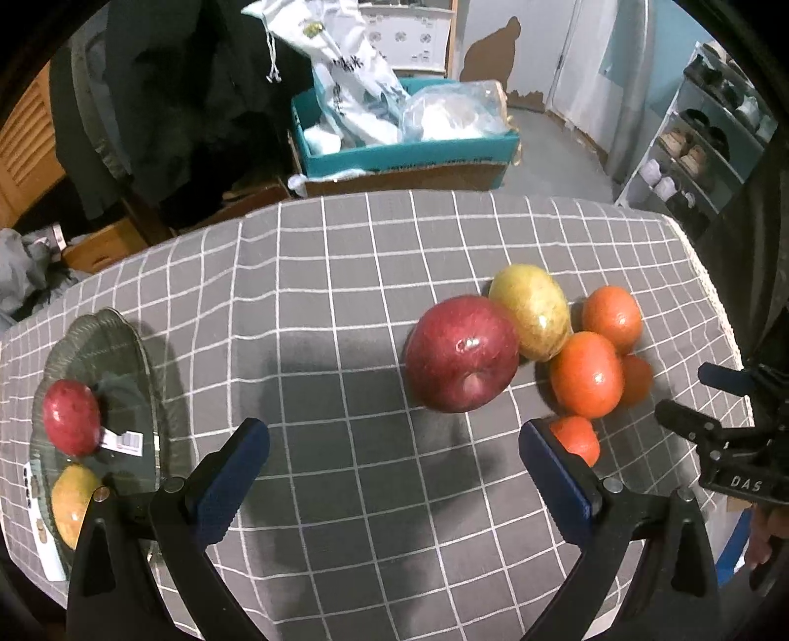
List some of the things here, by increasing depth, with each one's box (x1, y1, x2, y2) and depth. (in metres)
red apple: [405, 295, 519, 413]; 0.156 m
yellow pear: [488, 264, 572, 362]; 0.179 m
white plastic bag: [399, 80, 511, 142]; 0.391 m
teal cardboard box: [291, 78, 519, 178]; 0.427 m

